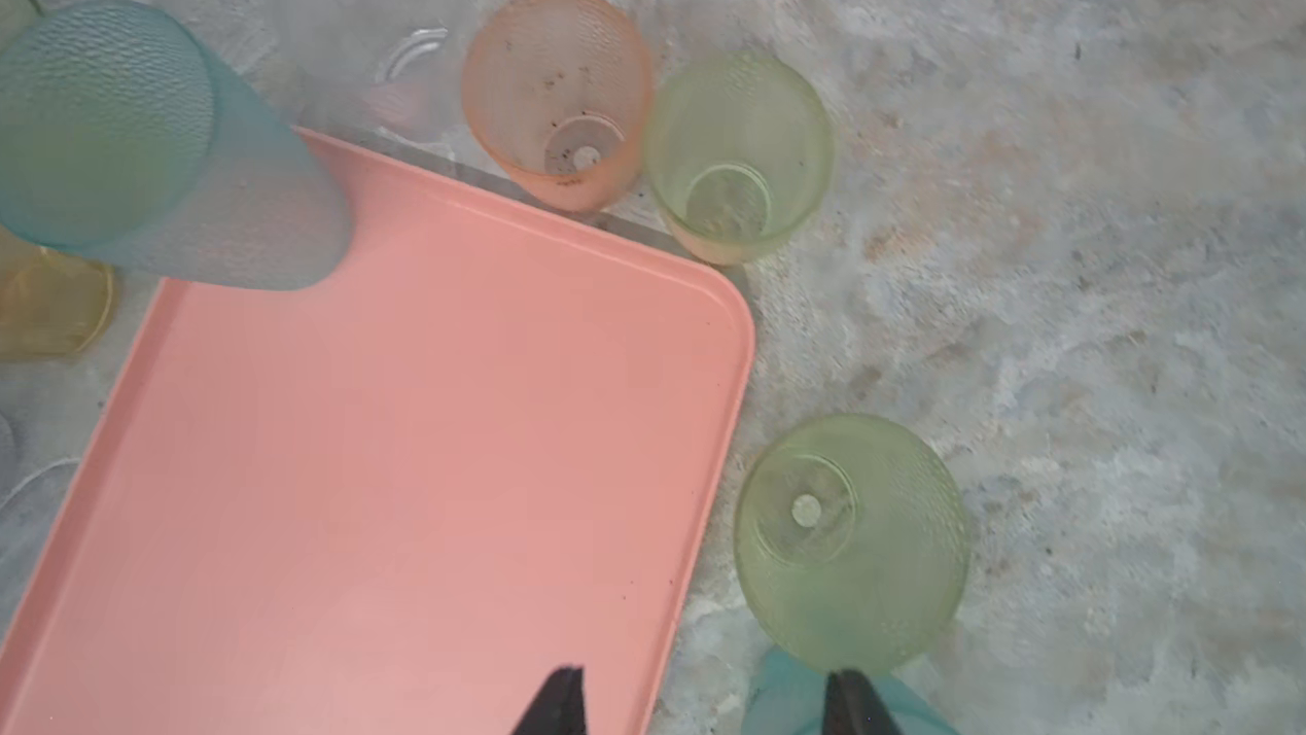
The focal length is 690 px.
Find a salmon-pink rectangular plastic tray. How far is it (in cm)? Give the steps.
Pixel: (390, 496)
Edge pixels: (59, 516), (648, 717)
Apparent size = √((648 - 59)² + (717 - 516)²) = 622 px
Physical size ≈ 27.1 cm
Distance = focal length × physical size / apparent size = 690 × 27.1 / 622 = 30.1 cm
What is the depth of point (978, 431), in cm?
32.9
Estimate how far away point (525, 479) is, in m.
0.32
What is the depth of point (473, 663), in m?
0.30
